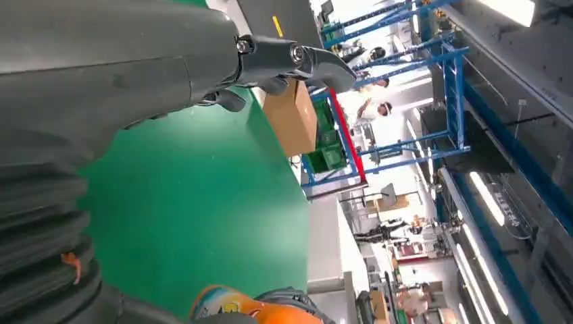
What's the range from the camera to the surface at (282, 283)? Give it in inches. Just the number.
30.5
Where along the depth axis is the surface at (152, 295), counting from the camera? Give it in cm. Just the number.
36.5
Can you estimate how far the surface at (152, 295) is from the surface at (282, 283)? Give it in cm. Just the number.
46.3
